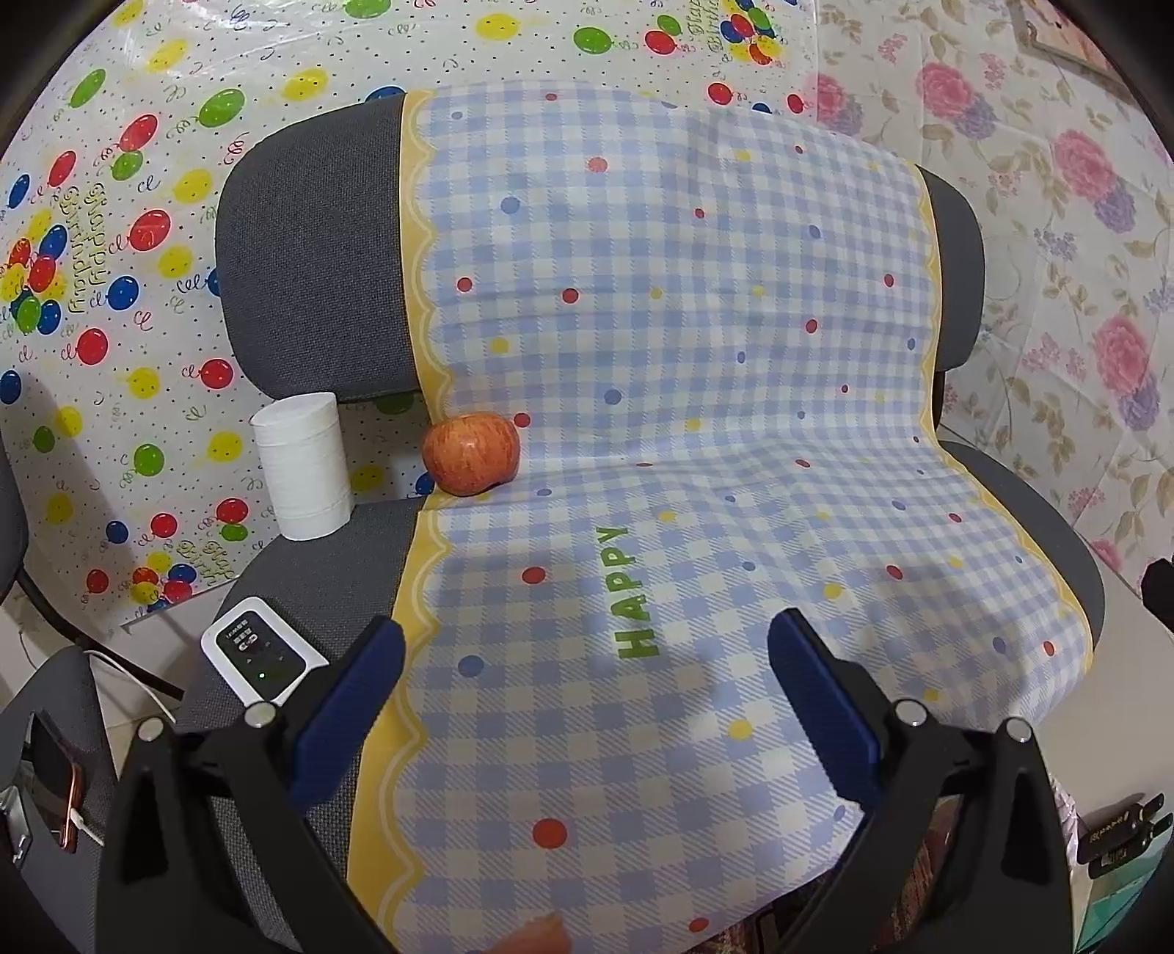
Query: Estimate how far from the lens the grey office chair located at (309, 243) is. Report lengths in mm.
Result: Close to 271 millimetres.
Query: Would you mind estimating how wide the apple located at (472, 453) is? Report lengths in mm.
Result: Something like 80 millimetres.
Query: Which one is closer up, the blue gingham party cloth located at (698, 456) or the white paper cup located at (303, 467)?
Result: The white paper cup.
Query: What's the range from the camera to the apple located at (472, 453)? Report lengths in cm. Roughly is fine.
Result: Roughly 34 centimetres from the viewpoint.
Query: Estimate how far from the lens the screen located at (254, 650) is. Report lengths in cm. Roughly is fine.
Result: It's about 21 centimetres away.
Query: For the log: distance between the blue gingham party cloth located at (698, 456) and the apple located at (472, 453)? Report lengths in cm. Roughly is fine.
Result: They're about 21 centimetres apart.
